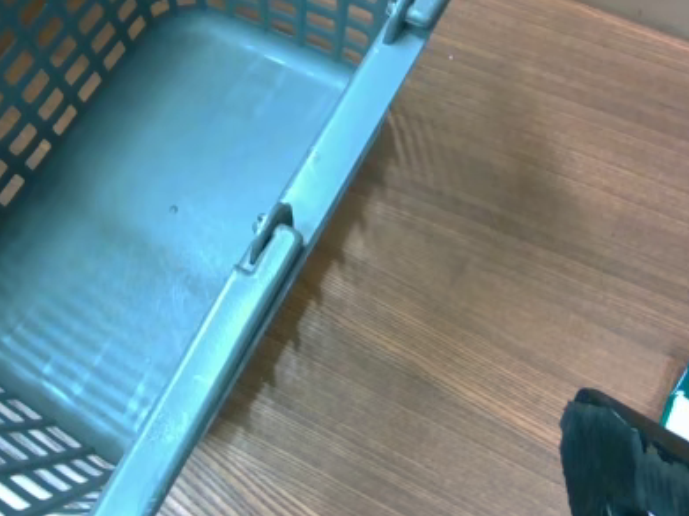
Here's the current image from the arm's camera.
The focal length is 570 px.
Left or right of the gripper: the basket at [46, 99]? Left
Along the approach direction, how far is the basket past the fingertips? 376 mm
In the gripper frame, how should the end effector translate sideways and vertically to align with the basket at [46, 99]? 174 mm left and 38 mm down
